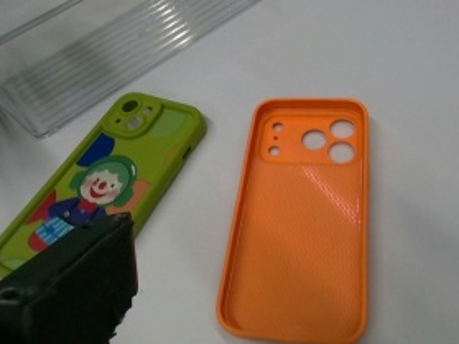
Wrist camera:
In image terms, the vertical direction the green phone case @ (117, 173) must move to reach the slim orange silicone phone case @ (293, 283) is down.
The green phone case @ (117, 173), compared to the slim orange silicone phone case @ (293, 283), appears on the left side in the image.
